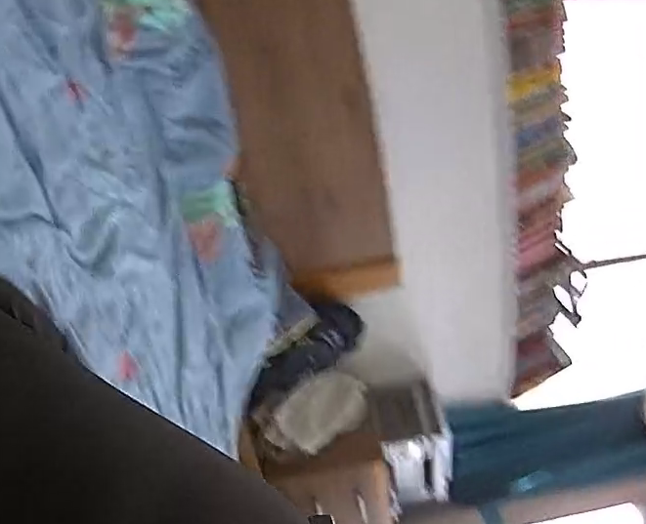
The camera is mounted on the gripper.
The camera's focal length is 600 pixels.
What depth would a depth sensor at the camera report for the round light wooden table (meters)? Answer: This image doesn't seem to have a round light wooden table in it.
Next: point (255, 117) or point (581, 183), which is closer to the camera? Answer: Out of point (255, 117) and point (581, 183), closest to the camera is point (255, 117).
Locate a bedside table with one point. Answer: (348, 488)
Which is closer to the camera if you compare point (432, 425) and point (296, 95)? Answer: The nearer to the camera, of point (432, 425) and point (296, 95), is point (296, 95).
